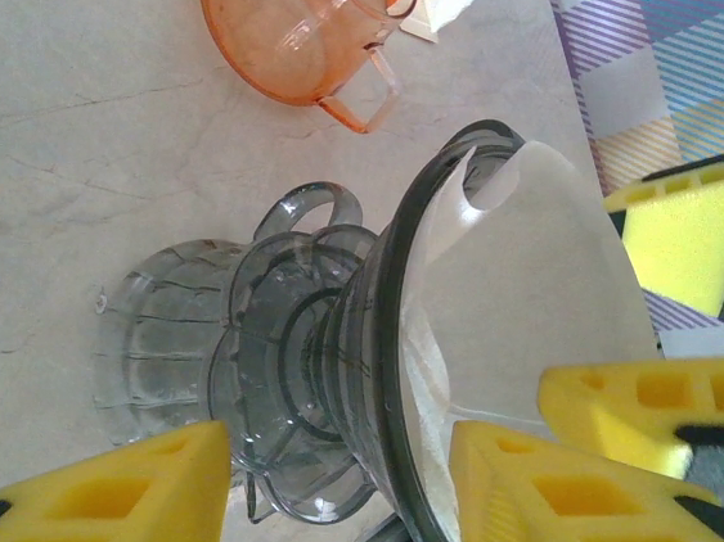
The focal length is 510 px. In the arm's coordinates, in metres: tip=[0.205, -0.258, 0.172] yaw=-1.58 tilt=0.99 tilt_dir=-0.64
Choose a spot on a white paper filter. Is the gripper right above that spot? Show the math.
White paper filter: pixel (536, 281)
Going straight down, the gripper lands at: (340, 448)
Offset right in the image ≈ 0.065 m
Offset up in the image ≈ 0.040 m
Image right, in the arm's axes = (cos(yaw), sin(yaw)) = (cos(-1.58), sin(-1.58)) = (-0.009, -1.000)
Image up, in the arm's axes = (-sin(yaw), cos(yaw)) = (1.000, -0.009)
Move = offset right * image right + offset up * image up = 0.065 * (-0.009, -1.000) + 0.040 * (1.000, -0.009) = (0.039, -0.065) m
New position = tip + move = (0.205, -0.258) + (0.039, -0.065) = (0.244, -0.323) m
Distance to move = sqrt(0.039^2 + (-0.065)^2) = 0.076 m
Lined up (within 0.02 m)? 0.076 >= 0.02, so no
